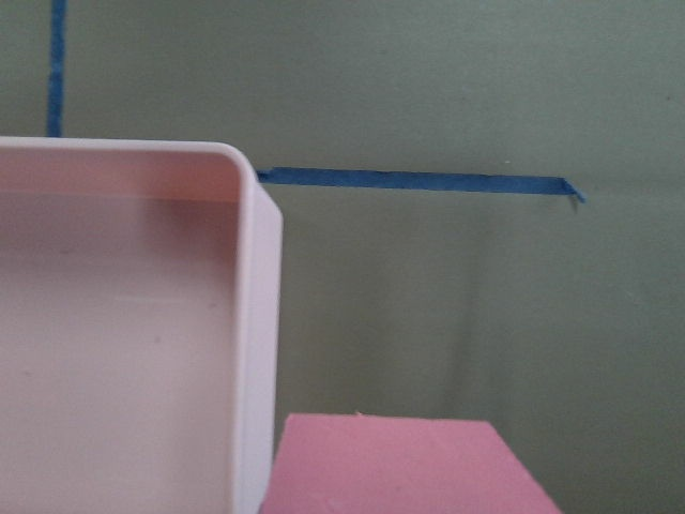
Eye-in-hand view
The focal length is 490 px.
Question: Measure the straight-line distance from pixel <609, 236> to pixel <408, 241>. Measure in inches.
Answer: 4.6 inches

Question: Distance from pixel <116, 53> to pixel <658, 282>? Measure in inches.
Answer: 14.5 inches

Question: Tell me how far into the scene pixel <197, 220> sits, measured from the camera. Measure in inches.
Answer: 12.4 inches

